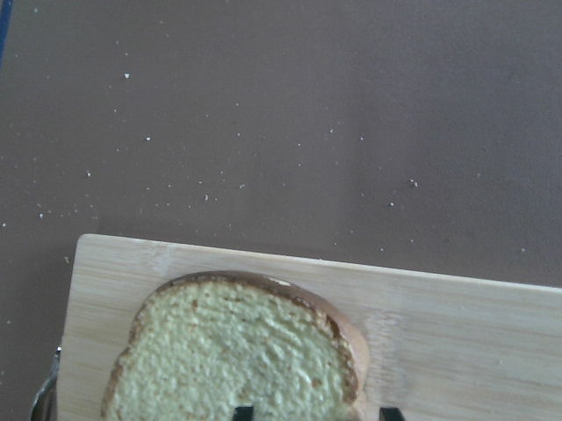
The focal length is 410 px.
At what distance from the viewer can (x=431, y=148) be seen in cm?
19.0

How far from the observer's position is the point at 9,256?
0.26m

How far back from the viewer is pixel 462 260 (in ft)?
0.59

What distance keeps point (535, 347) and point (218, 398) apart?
130 millimetres

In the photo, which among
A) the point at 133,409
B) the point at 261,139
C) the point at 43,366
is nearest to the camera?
the point at 133,409

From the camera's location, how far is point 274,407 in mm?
167

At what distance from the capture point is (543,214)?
0.17 metres

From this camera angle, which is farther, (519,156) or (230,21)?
(230,21)

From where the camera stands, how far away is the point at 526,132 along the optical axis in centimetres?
18.0

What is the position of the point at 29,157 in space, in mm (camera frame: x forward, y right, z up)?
(259, -162, 33)

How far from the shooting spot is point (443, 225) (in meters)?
0.18

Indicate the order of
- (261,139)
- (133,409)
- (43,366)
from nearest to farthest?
(133,409)
(261,139)
(43,366)

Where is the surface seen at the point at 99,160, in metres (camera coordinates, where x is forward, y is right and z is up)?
(0.244, -0.109, 0.030)

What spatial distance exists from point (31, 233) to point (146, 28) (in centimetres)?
14.5

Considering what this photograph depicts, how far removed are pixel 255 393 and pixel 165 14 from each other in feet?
0.70

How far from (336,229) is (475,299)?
67mm

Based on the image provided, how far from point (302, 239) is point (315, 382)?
6.8 cm

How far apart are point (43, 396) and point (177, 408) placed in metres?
0.10

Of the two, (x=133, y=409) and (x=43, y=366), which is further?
(x=43, y=366)

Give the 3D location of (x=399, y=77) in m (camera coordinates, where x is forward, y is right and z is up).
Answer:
(0.198, 0.057, 0.064)

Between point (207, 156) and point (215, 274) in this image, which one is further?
point (207, 156)

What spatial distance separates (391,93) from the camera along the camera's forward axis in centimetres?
19.8

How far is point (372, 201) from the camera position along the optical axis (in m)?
0.20
